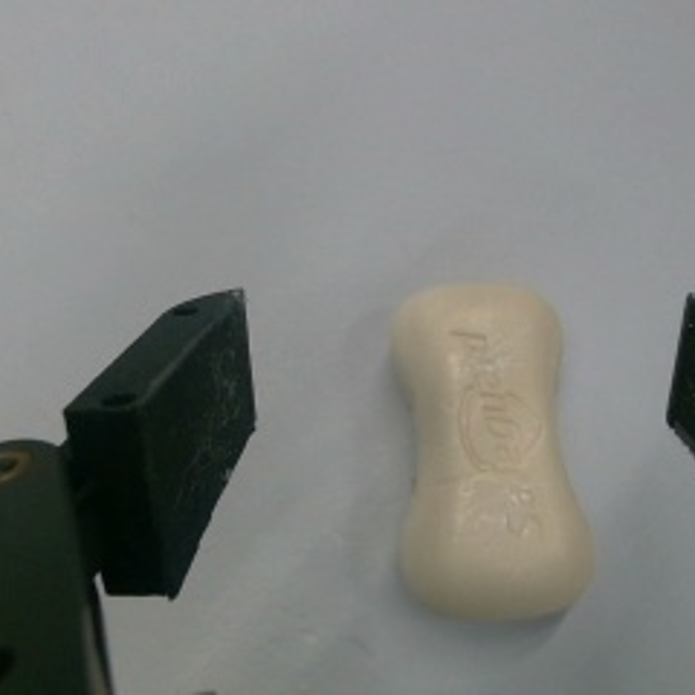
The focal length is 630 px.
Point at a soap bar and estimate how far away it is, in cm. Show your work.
Pixel: (493, 447)
Edges: (485, 286), (499, 619)
Apparent size = sqrt((499 - 485)^2 + (619 - 286)^2) = 333 px
Real size ≈ 8.9 cm
Distance = focal length * real size / apparent size = 630 * 8.9 / 333 = 16.8 cm
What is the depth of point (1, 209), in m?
0.210
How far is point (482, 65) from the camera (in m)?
0.244
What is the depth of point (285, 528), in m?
0.183
